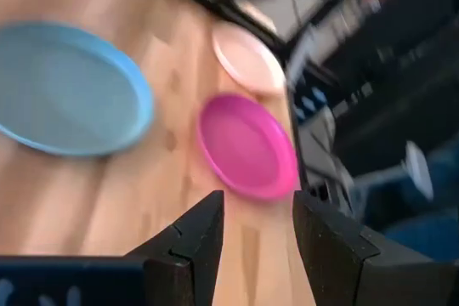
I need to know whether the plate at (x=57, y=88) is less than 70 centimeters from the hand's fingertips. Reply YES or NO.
YES.
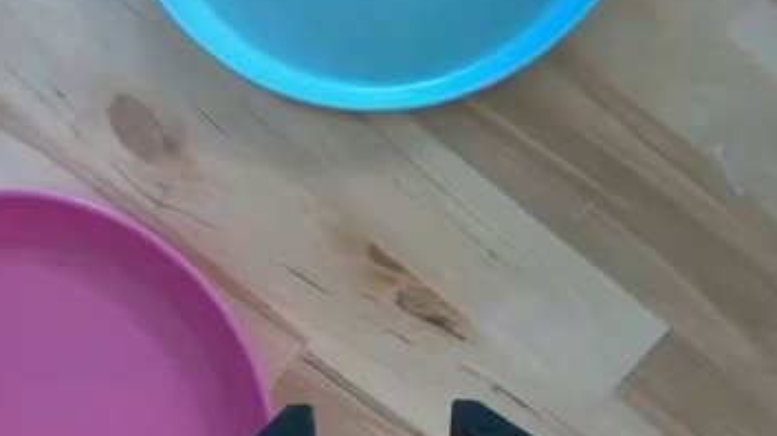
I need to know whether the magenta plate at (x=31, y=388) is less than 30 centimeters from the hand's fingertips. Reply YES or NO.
YES.
